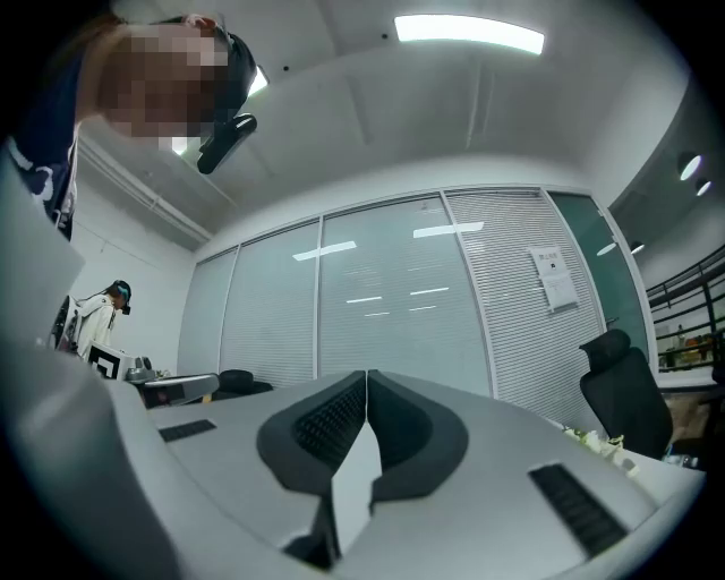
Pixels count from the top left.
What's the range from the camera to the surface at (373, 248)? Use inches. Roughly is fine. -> 50 inches
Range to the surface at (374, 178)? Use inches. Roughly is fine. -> 60 inches
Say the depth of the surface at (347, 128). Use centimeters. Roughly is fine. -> 161 centimeters
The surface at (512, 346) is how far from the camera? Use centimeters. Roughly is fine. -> 82 centimeters
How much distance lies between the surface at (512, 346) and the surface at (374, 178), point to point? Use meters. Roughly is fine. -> 1.79 meters
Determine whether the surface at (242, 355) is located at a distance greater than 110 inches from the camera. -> no
